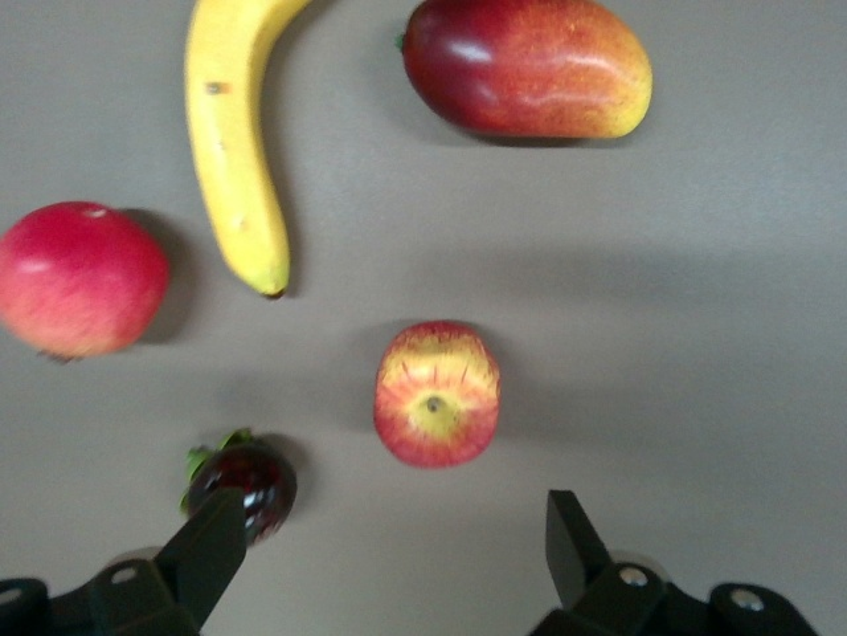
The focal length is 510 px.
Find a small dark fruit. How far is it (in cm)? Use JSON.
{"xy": [245, 463], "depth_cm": 28.7}
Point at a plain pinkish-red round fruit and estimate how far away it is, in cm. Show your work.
Location: (84, 272)
Opposite edges: (84, 202), (84, 355)
Apparent size = 355 - 202 = 153 px
Actual size ~ 7.7 cm
Distance = focal length * actual size / apparent size = 510 * 7.7 / 153 = 25.7 cm
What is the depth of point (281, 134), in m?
0.286
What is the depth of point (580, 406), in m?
0.312
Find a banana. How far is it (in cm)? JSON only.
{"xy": [233, 33], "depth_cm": 24.6}
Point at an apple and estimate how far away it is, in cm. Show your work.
Location: (437, 400)
Opposite edges: (436, 321), (436, 467)
Apparent size = 467 - 321 = 146 px
Actual size ~ 7.7 cm
Distance = focal length * actual size / apparent size = 510 * 7.7 / 146 = 26.9 cm
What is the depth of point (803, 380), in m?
0.305
